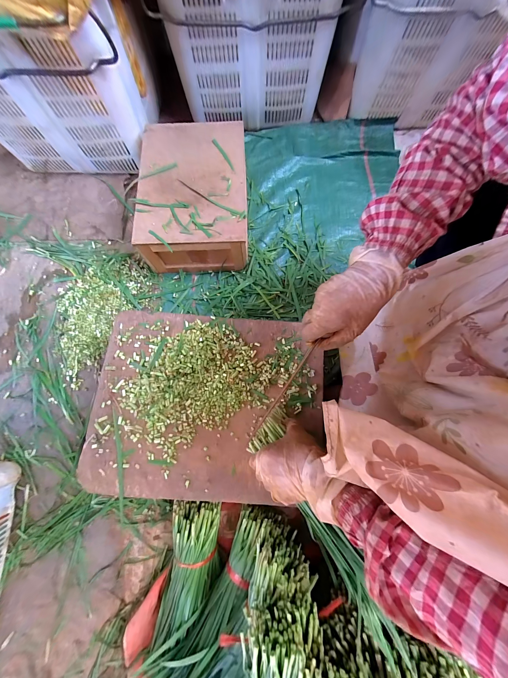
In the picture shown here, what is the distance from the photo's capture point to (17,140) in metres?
0.67

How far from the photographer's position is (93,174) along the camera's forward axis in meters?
0.76

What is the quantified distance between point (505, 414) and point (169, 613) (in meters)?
0.62

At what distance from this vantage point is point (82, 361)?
1.966 feet

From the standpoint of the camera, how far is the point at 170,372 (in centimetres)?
42.3

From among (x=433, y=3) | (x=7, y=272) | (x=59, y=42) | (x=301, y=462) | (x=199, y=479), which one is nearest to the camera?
(x=301, y=462)

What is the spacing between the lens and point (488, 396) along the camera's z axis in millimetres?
229

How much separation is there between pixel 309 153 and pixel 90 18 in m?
0.60

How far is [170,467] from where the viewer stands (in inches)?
15.64

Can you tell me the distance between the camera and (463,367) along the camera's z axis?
31.2 cm

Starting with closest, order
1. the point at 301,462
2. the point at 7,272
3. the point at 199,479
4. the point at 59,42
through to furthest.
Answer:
1. the point at 301,462
2. the point at 199,479
3. the point at 59,42
4. the point at 7,272

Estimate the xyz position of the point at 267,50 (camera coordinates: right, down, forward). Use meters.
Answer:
(0.037, -0.784, 0.618)

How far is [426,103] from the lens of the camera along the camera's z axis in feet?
2.31

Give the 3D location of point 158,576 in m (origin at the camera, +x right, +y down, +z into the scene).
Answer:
(-0.200, 0.493, 0.473)

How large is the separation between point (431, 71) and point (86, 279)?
3.626 ft

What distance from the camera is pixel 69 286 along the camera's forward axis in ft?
2.14

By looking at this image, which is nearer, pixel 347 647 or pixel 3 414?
pixel 347 647

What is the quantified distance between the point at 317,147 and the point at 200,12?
0.44 meters

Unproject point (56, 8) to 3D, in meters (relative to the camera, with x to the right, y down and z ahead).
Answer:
(-0.357, -0.598, 0.411)

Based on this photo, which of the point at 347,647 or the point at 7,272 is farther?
the point at 7,272

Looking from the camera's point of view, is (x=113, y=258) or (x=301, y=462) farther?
(x=113, y=258)

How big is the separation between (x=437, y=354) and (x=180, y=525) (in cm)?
53.5

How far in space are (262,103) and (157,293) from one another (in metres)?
0.71
